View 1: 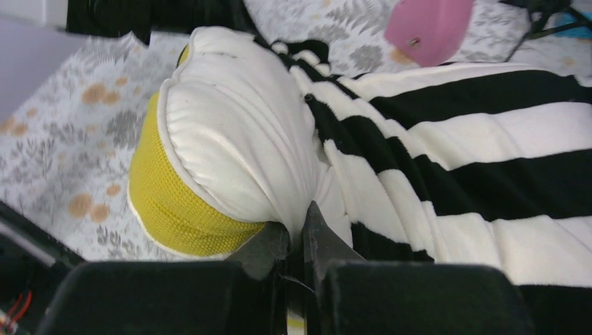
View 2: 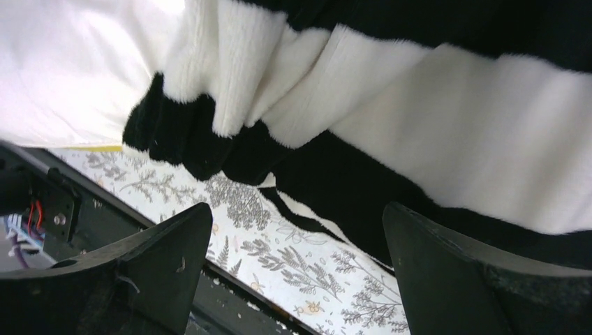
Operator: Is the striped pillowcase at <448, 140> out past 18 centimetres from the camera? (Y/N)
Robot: N
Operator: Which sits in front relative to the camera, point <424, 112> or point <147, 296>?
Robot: point <147, 296>
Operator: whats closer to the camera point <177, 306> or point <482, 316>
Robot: point <482, 316>
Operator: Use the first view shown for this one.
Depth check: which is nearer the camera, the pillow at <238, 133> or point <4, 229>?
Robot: the pillow at <238, 133>
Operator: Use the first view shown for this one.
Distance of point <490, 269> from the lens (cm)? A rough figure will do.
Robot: 3 centimetres
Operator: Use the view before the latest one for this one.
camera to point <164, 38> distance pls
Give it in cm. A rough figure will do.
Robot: 59 centimetres
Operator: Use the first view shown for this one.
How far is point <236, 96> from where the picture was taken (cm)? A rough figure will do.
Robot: 12 centimetres
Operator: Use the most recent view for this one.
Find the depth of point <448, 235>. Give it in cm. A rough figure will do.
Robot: 10 centimetres
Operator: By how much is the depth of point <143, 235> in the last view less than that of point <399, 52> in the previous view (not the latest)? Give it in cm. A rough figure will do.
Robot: 42 centimetres
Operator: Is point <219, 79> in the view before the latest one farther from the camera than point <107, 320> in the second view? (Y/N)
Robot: Y
